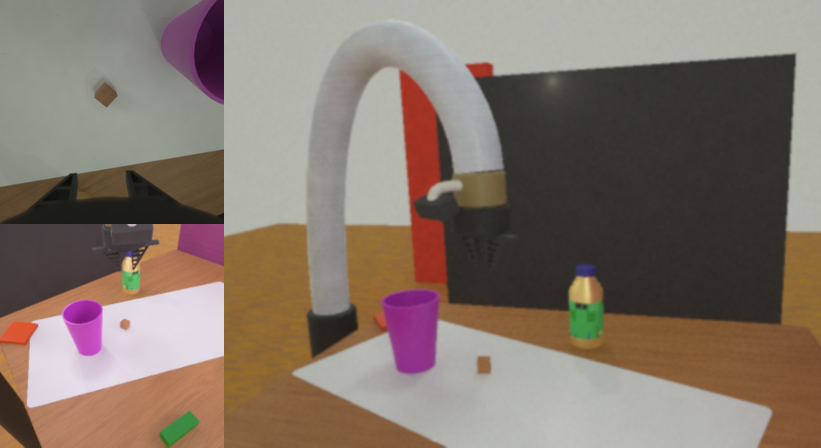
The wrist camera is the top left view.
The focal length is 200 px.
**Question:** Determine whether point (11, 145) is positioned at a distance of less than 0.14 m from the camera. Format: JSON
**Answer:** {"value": false}

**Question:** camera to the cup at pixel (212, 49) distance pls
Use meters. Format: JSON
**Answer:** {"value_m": 0.225}

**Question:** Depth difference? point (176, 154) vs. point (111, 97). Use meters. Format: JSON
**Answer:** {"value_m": 0.055}

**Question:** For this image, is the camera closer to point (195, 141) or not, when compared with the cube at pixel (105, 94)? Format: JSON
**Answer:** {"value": false}

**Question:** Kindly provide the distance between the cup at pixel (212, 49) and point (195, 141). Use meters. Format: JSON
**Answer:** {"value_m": 0.120}

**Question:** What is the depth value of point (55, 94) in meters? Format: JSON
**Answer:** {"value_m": 0.240}

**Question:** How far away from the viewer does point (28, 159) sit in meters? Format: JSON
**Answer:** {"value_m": 0.270}

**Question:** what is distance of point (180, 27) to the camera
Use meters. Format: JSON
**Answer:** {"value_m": 0.156}

